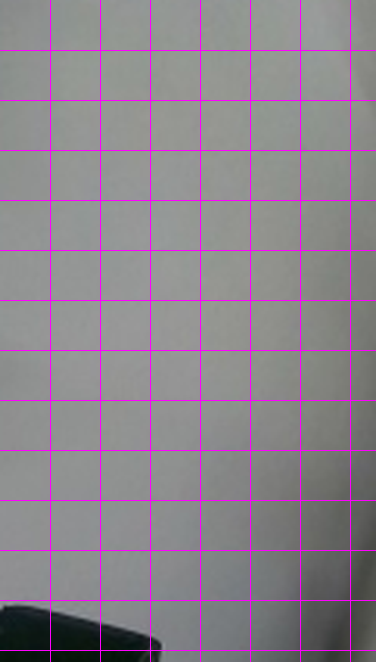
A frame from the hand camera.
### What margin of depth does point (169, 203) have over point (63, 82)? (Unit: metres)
0.036 m

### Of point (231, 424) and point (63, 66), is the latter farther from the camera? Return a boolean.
false

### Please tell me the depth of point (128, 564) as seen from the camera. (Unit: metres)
0.220 m

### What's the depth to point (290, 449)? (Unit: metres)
0.271 m

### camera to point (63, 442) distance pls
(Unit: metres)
0.186 m

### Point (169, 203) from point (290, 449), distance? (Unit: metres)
0.122 m

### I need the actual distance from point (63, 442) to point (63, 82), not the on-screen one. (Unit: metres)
0.094 m

